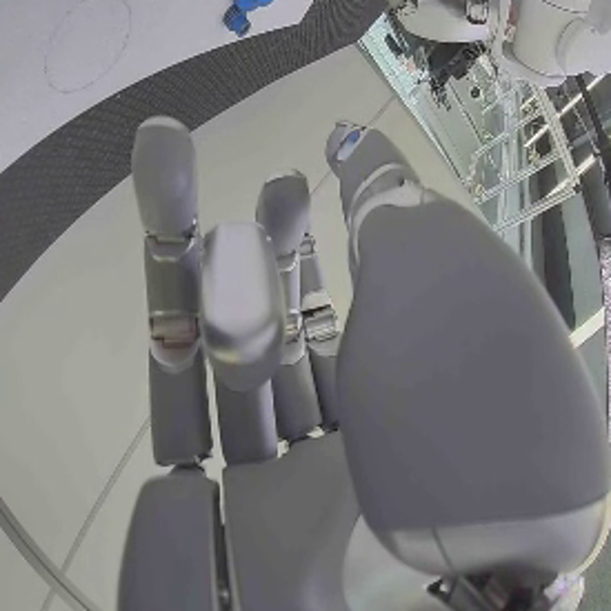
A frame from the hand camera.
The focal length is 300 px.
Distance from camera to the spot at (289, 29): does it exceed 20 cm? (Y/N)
Y
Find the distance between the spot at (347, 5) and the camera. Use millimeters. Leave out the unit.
416
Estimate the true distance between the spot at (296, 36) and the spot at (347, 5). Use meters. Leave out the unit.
0.124
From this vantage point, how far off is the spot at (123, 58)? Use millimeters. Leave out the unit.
173
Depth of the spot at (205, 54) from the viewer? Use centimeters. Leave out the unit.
26.2
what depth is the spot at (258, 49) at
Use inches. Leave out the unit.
13.6
